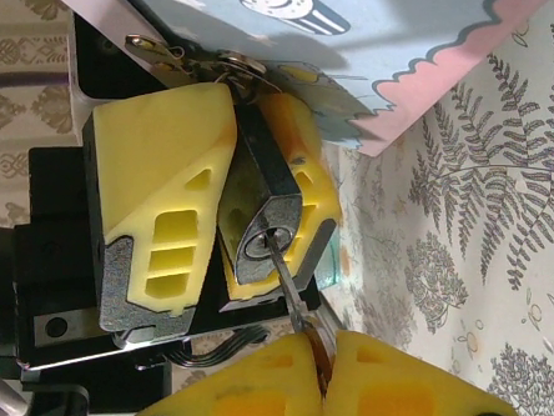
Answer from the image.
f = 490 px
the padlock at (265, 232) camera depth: 10.5 cm
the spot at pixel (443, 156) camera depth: 23.3 cm
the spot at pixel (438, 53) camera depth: 7.0 cm
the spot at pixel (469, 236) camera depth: 21.7 cm
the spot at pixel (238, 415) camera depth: 7.5 cm
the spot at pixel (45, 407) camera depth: 25.7 cm
